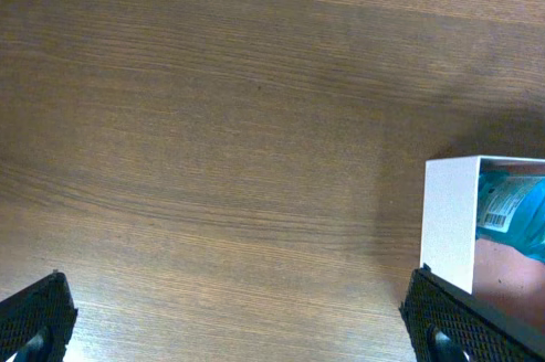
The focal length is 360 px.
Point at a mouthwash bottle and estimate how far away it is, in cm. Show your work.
Position in the image: (534, 208)
Endpoints: (535, 176), (535, 258)
Span in the image = 258 - 176 = 82 px
Real span: about 6.7 cm
Depth = focal length * real span / span in the image = 360 * 6.7 / 82 = 29.4 cm
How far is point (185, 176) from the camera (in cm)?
40.1
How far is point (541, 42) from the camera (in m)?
0.389
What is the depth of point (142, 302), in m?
0.397
